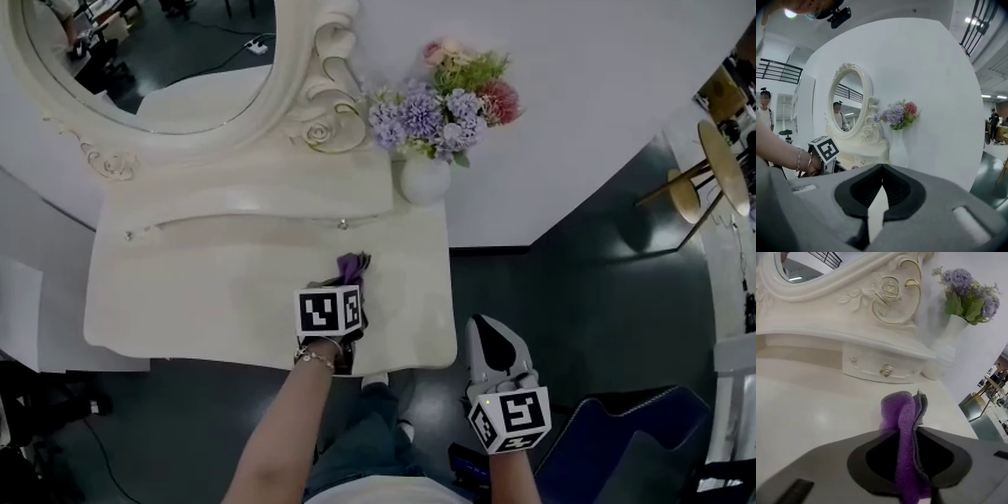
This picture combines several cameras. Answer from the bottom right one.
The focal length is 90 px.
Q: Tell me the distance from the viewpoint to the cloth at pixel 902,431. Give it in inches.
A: Estimated at 3.5 in.
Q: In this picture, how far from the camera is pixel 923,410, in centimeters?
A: Its depth is about 9.6 cm.
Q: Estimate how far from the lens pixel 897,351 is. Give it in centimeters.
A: The depth is 14.7 cm.
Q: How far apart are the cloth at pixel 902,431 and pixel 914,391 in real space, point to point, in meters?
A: Best guess: 0.129 m.
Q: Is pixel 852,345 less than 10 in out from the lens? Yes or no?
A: yes
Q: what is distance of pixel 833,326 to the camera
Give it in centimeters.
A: Roughly 16.5 cm.
